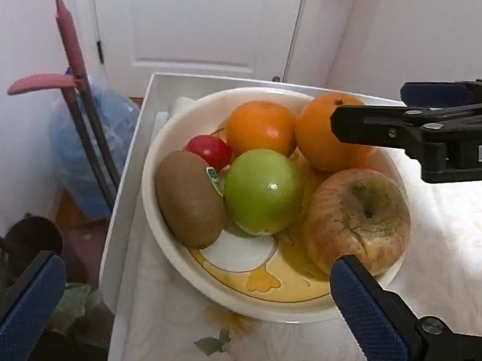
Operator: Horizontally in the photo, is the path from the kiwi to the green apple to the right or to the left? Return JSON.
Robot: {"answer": "right"}
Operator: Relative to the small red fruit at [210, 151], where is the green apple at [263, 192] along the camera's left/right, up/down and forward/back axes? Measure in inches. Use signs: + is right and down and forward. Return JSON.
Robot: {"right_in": 1.2, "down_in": 1.0, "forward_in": -1.8}
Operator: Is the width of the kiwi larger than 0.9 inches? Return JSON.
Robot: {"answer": true}
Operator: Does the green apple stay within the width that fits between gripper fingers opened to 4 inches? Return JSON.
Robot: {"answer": true}
